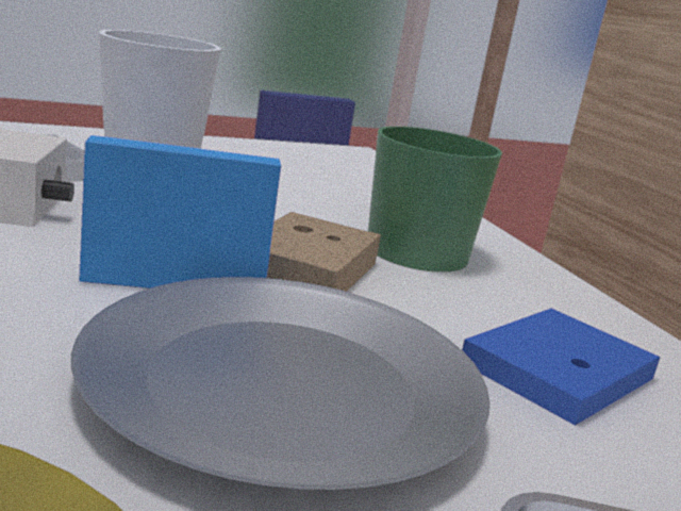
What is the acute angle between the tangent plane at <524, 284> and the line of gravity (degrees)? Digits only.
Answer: 90
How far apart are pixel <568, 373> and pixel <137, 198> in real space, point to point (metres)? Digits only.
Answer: 0.22
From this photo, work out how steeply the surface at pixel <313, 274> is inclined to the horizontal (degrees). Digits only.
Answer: 90
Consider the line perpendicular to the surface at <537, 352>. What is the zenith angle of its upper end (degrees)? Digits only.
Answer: 0
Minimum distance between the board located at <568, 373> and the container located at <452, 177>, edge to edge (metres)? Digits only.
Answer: 0.08
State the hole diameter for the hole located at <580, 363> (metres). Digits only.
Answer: 0.01
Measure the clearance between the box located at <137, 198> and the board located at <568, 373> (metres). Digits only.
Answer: 0.10
